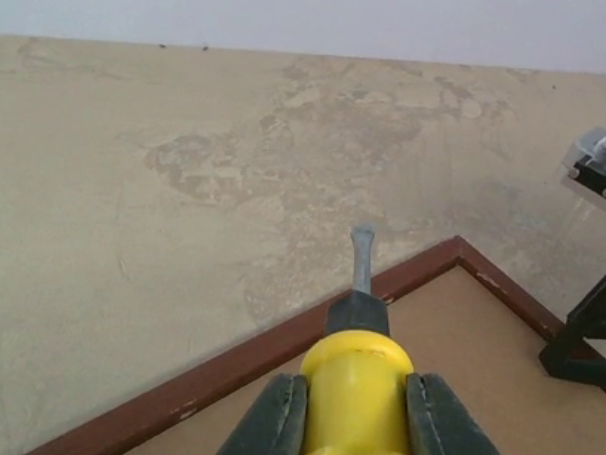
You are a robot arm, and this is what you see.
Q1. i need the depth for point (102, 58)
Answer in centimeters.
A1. The camera is 49.0 cm from point (102, 58).

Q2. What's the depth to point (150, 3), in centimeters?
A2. About 50.3 cm.

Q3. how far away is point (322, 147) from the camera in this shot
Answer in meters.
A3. 0.461 m or so.

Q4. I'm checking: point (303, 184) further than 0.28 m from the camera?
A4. yes

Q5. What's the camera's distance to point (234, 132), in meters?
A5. It's 0.449 m away.

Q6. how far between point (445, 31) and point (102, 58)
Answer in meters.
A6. About 0.354 m, straight-line.

